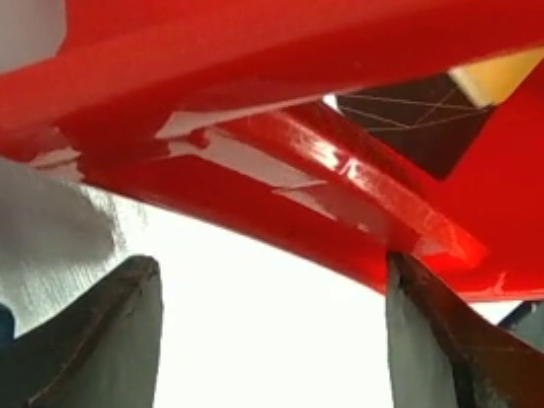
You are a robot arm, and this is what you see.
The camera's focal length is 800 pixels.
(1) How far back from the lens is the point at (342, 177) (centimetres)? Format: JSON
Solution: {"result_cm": 10}
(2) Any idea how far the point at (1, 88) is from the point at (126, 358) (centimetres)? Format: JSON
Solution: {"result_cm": 5}
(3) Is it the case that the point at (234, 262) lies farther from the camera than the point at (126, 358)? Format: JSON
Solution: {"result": true}
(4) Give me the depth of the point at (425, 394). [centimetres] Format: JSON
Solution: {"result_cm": 11}
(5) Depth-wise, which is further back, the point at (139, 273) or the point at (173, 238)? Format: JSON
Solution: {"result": "point at (173, 238)"}
